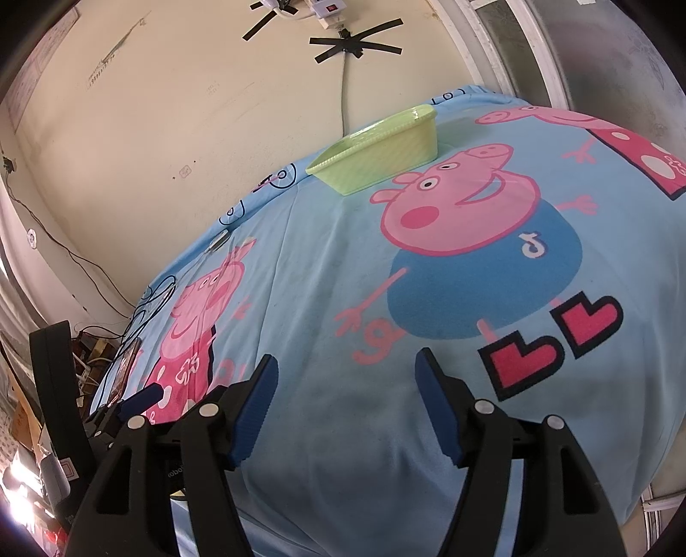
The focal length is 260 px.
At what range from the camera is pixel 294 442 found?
122 mm

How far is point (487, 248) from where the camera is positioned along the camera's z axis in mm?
140

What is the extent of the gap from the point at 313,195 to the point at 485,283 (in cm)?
34.2

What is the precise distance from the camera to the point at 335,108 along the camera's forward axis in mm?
487

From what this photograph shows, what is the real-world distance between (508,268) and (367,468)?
0.123m

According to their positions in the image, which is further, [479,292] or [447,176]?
[447,176]

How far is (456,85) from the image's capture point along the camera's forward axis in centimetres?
45.1

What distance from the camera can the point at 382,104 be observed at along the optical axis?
19.13 inches

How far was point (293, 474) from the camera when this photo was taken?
0.109m

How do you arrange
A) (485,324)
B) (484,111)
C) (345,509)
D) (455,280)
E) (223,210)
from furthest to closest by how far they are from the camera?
1. (223,210)
2. (484,111)
3. (455,280)
4. (485,324)
5. (345,509)

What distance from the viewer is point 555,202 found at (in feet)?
0.417

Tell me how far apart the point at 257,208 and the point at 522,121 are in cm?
54.9

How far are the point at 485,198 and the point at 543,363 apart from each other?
0.131m

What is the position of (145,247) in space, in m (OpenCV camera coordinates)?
(-0.606, -0.135, 0.627)

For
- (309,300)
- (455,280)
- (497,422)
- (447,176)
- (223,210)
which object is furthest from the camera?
(223,210)

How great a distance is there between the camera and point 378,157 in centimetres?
25.6

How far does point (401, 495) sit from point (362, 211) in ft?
0.771

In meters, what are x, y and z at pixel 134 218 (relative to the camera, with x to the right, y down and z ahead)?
(-0.615, -0.216, 0.567)

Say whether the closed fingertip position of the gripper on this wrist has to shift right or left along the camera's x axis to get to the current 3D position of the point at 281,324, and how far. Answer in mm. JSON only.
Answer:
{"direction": "left", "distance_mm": 48}

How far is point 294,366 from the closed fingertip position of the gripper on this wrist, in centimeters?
4.3

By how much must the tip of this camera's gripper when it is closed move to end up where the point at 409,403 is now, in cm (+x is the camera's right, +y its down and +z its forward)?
(2.8, 1.4, -2.0)

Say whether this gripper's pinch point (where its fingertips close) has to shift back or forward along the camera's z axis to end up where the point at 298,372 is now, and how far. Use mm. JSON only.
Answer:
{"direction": "forward", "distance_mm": 24}

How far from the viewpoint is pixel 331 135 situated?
52.5 centimetres

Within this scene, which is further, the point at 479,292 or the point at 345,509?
the point at 479,292

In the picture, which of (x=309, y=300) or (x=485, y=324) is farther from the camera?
(x=309, y=300)

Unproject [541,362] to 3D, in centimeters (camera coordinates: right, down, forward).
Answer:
(8.4, 3.0, 8.7)

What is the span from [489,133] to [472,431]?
1.069ft
